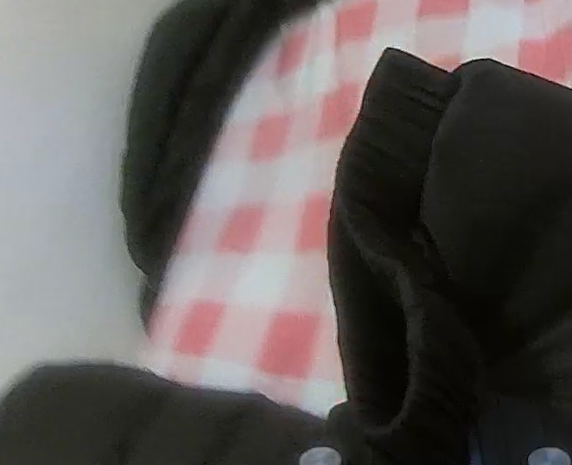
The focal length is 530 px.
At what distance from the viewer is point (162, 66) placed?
2.495ft

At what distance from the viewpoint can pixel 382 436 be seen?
8.6cm

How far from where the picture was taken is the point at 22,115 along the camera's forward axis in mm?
820

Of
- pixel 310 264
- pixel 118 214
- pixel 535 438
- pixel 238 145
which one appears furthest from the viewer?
pixel 118 214

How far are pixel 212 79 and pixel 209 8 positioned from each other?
17.8 cm

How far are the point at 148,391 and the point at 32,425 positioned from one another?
0.137 metres

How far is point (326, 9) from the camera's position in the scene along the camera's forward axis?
630 mm

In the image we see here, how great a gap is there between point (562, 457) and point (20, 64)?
0.996 m

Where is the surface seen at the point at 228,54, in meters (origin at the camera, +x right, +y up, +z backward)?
(-0.086, 0.238, -0.693)

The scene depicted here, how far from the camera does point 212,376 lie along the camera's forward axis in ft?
1.649

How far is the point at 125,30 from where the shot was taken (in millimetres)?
971

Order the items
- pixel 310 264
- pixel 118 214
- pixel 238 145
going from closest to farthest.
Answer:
pixel 310 264
pixel 238 145
pixel 118 214

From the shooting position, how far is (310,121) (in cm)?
58.1

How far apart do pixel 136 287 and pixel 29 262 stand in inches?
7.10

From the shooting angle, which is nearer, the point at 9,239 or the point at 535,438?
the point at 535,438

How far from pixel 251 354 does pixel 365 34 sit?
0.364 m

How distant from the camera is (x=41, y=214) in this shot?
0.790m

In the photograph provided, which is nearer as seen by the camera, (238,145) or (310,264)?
(310,264)

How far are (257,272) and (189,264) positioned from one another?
0.394 feet

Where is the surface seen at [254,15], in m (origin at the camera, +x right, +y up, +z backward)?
(-0.056, 0.296, -0.698)

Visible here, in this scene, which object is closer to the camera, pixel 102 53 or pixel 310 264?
pixel 310 264

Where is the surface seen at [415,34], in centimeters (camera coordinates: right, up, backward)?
(12.8, 20.9, -51.9)

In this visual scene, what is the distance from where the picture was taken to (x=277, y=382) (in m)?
0.460
